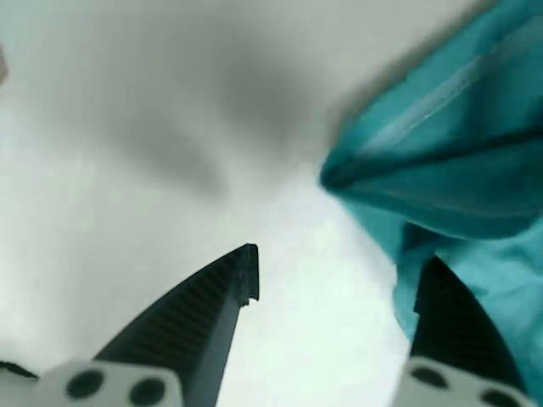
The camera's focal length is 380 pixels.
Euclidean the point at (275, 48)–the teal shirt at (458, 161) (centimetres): 6.5
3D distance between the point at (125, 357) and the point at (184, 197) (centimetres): 6.2
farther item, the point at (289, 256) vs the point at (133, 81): point at (289, 256)
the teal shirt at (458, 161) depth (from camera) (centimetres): 11.9
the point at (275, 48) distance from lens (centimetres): 10.8
